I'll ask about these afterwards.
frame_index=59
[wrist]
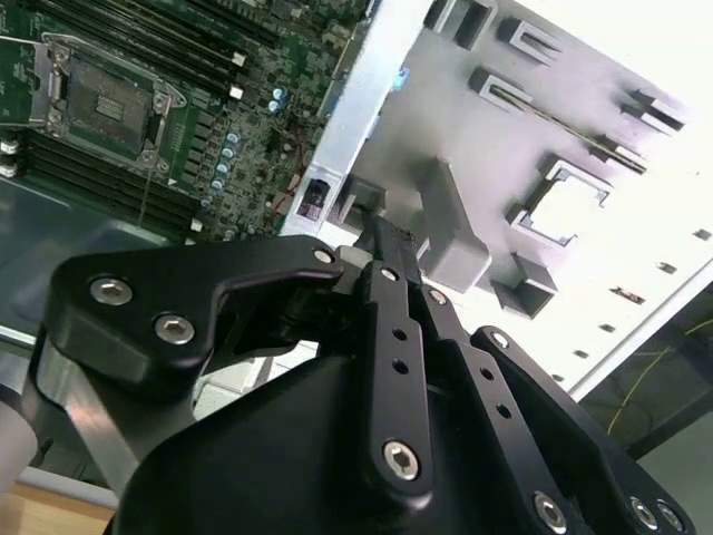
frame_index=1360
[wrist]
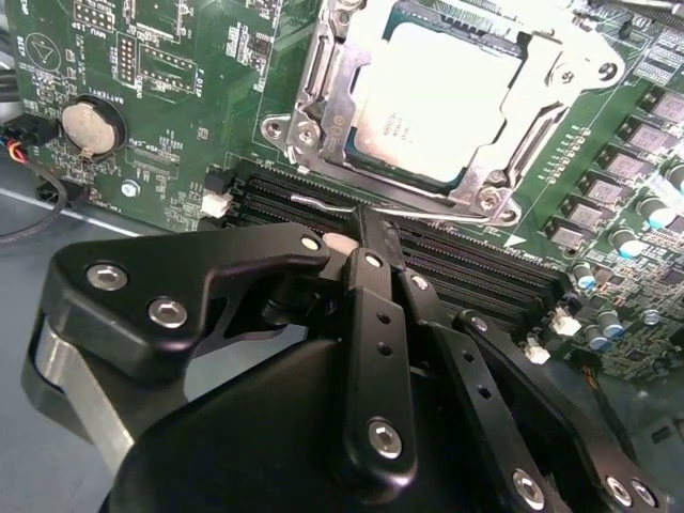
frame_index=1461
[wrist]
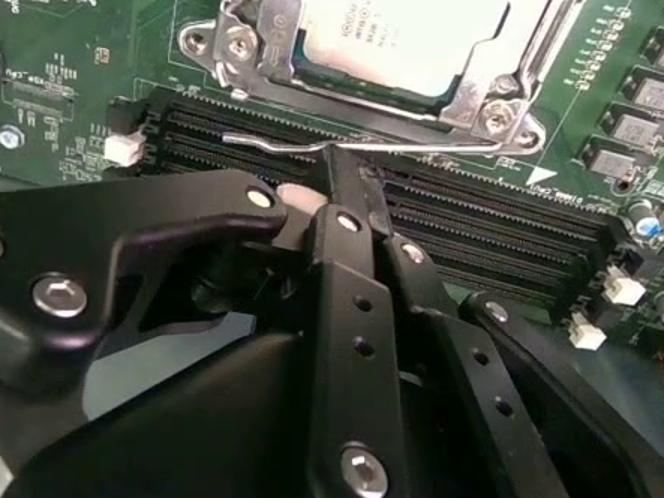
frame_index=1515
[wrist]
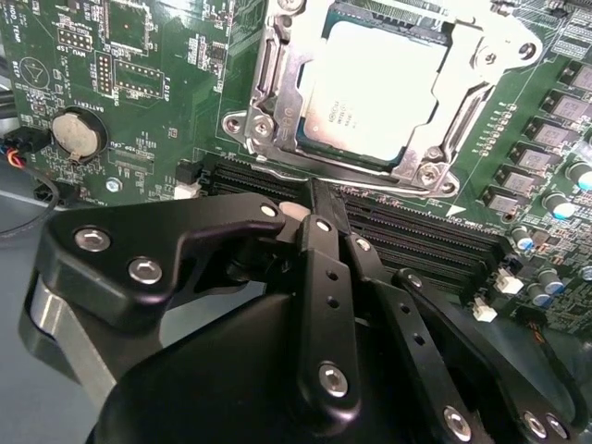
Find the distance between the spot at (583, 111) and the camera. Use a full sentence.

The camera depth at the spot at (583, 111) is 5.0 inches.

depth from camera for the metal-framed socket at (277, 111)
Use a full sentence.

The metal-framed socket at (277, 111) lies at roughly 5.6 inches from the camera.

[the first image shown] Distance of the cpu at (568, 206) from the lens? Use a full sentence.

The cpu at (568, 206) sits 13.9 inches from the camera.

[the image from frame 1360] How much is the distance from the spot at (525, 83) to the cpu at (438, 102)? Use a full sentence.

distance from the spot at (525, 83) to the cpu at (438, 102) is roughly 1.0 inches

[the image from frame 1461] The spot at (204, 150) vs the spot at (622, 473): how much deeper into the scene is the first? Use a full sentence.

Seen from the camera, the spot at (204, 150) lies further off than the spot at (622, 473) by about 3.3 inches.

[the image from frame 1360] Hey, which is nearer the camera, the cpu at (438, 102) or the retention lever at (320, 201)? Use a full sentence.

Looking at the cpu at (438, 102) and the retention lever at (320, 201), what sits nearer the lens is the cpu.

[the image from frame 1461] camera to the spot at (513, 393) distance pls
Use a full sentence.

The spot at (513, 393) is at a depth of 3.7 inches.

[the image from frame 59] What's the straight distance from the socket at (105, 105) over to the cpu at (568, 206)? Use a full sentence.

The real-world distance between the socket at (105, 105) and the cpu at (568, 206) is approximately 14.4 inches.

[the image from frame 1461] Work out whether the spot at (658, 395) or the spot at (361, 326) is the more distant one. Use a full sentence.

Of the spot at (658, 395) and the spot at (361, 326), the one farther from the camera is the spot at (658, 395).

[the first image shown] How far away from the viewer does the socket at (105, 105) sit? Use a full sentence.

The camera depth at the socket at (105, 105) is 12.8 inches.

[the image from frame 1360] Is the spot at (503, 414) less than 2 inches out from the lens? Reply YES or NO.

NO

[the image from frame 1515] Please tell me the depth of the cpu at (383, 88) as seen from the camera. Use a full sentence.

Along the camera's viewing axis, the cpu at (383, 88) is 5.1 inches out.

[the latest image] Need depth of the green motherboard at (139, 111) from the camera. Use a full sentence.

In camera coordinates, the green motherboard at (139, 111) has a depth of 6.1 inches.

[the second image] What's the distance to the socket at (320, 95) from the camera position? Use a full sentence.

The distance between the lens and the socket at (320, 95) is 5.5 inches.

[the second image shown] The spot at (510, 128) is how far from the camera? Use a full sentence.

The depth of the spot at (510, 128) is 5.5 inches.

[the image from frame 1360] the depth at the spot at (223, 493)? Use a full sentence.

The camera depth at the spot at (223, 493) is 2.1 inches.

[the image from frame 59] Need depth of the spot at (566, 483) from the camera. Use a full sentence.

The distance from the camera to the spot at (566, 483) is 3.6 inches.

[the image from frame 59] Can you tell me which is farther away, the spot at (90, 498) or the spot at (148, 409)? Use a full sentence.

Between the spot at (90, 498) and the spot at (148, 409), the object deeper in the scene is the spot at (90, 498).

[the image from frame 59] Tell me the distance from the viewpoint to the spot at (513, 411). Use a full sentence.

The distance between the lens and the spot at (513, 411) is 3.3 inches.

